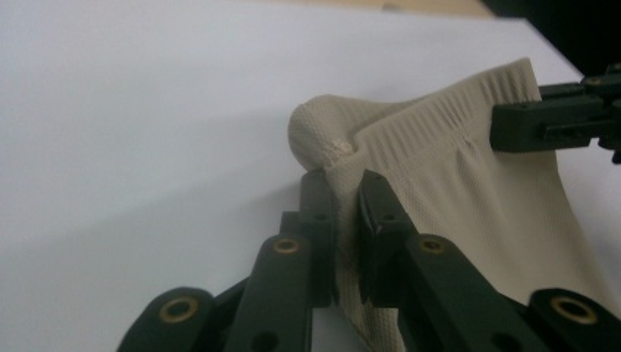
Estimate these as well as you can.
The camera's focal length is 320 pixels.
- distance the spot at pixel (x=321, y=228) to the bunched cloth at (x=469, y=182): 12 centimetres
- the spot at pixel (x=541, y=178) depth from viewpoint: 19 centimetres
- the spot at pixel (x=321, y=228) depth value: 8 centimetres
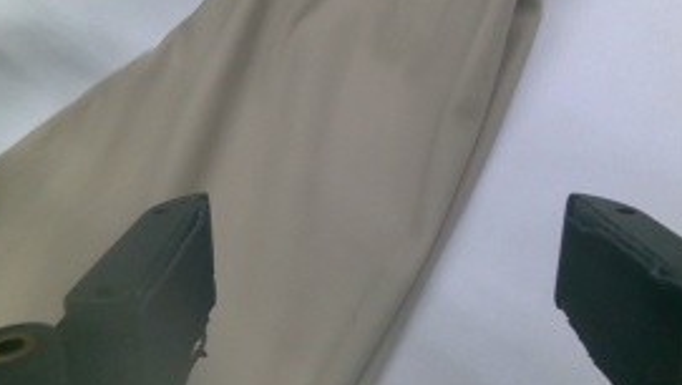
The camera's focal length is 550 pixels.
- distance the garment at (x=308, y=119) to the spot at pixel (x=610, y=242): 15 centimetres
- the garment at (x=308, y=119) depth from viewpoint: 21 centimetres
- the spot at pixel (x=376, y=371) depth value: 15 centimetres
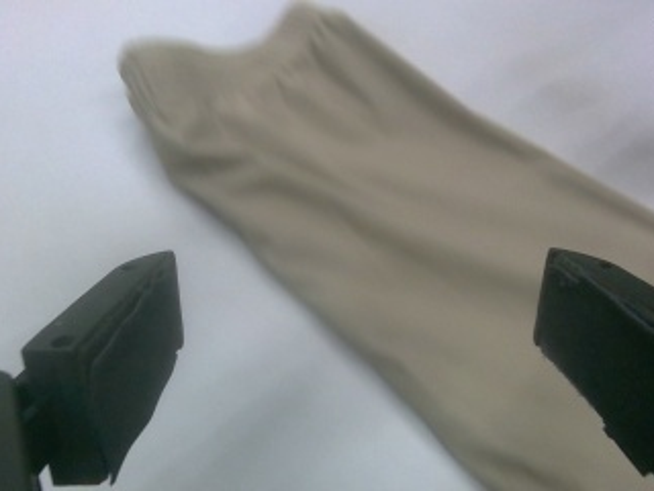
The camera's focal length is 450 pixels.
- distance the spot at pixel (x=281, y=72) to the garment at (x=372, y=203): 11 centimetres
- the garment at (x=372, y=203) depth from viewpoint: 21 centimetres
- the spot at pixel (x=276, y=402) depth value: 15 centimetres
